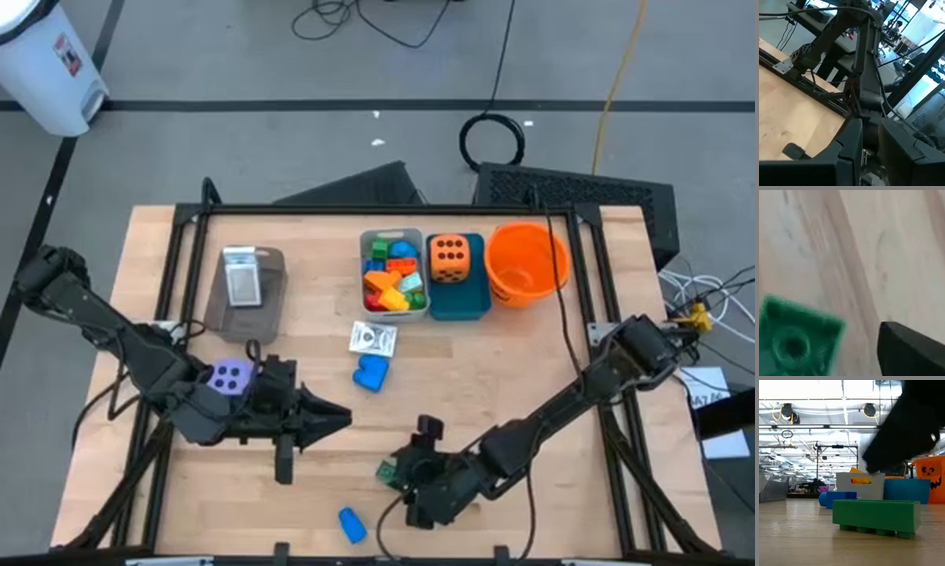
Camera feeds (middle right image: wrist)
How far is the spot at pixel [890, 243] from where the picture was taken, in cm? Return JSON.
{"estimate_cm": 19.1}
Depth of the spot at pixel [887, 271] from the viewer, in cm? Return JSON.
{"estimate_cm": 18.4}
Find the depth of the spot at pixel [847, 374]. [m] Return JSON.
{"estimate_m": 0.162}
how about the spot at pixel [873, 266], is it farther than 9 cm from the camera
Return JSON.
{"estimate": true}
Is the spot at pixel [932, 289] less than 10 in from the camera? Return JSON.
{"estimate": true}
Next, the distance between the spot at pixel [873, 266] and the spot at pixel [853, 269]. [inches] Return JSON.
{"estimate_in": 0.3}
